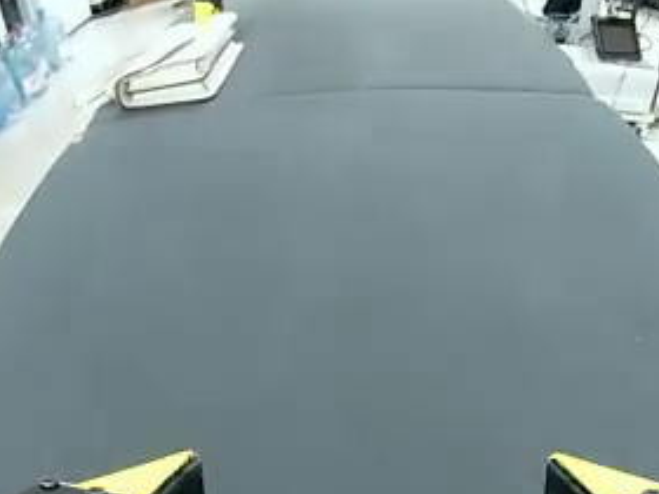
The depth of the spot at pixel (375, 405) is 288 millimeters.
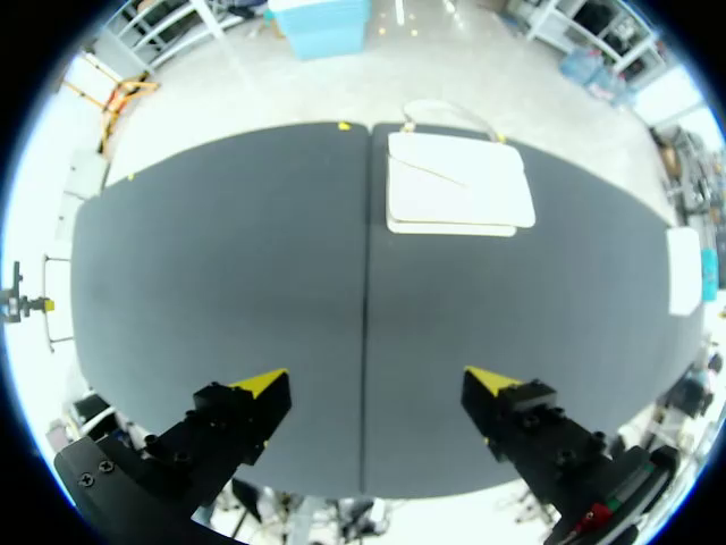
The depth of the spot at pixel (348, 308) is 327 millimeters.
